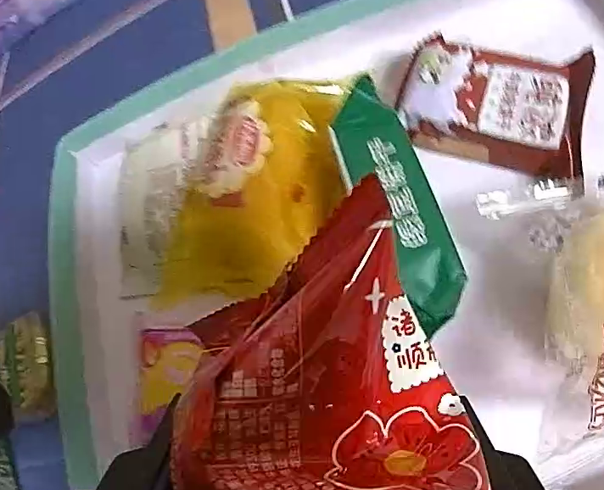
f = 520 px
For this image, is the camera closer to point (x=541, y=130) or not, when compared with point (x=418, y=464)?
Answer: No.
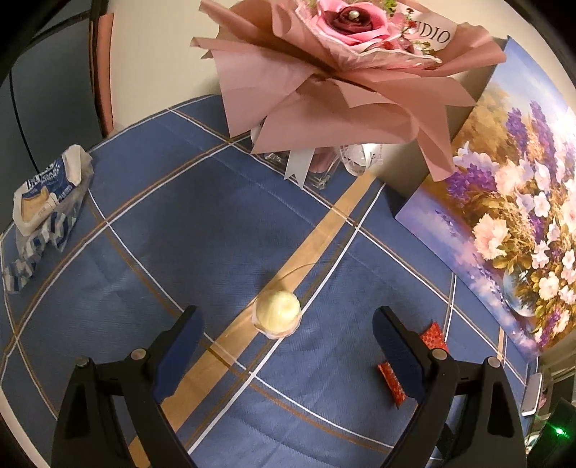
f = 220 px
For this image, is the camera closer to point (x=120, y=283) or not, when compared with point (x=338, y=266)?
Answer: Yes.
